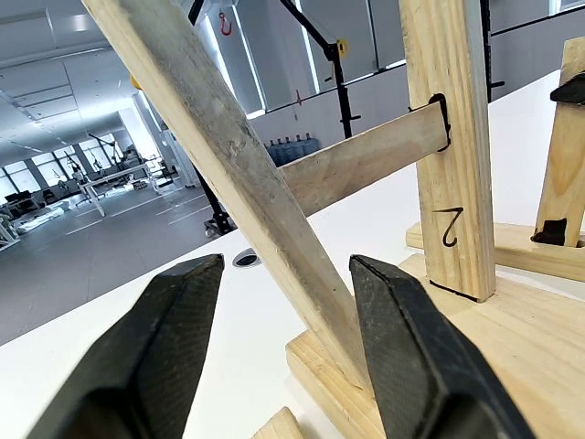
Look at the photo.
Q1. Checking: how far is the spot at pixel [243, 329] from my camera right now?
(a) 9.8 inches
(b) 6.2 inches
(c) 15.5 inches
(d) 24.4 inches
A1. (a) 9.8 inches

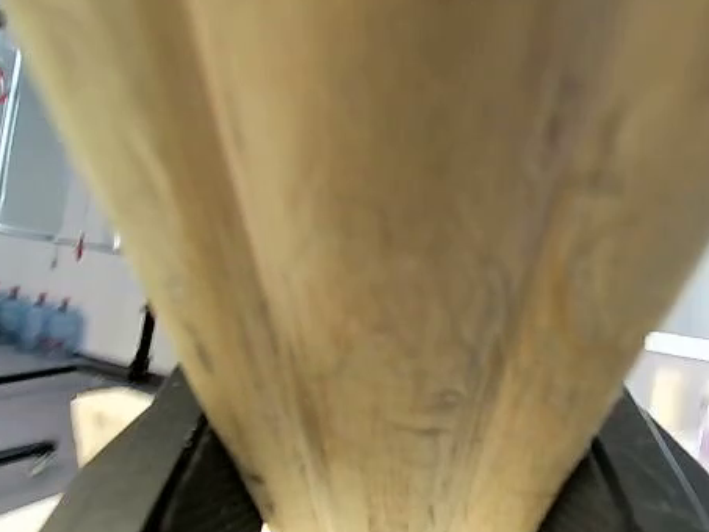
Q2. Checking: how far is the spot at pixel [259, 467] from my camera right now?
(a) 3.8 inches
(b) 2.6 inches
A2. (b) 2.6 inches

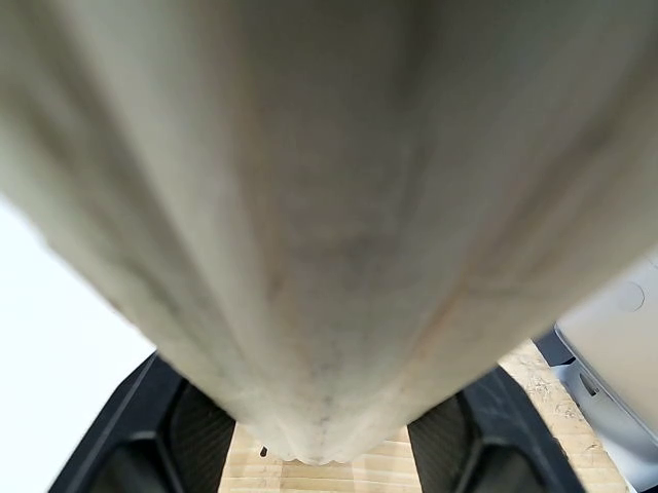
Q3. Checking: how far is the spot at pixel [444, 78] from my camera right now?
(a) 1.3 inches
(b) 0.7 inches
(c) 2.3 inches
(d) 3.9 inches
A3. (a) 1.3 inches

